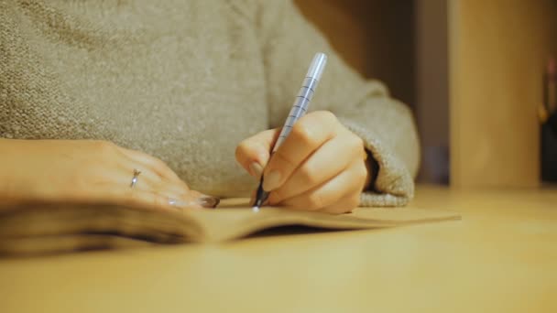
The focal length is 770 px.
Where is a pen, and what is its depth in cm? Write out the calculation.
Location: (296, 113)
Edges: (254, 210), (323, 54)
Size in pixels = √((323 − 254)² + (210 − 54)²) = 171 px
Physical size ≈ 13.3 cm
Distance from the camera = focal length × physical size / size in pixels = 770 × 13.3 / 171 = 59.9 cm
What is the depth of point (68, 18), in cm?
73.2
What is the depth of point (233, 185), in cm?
83.6
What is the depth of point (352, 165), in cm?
61.4
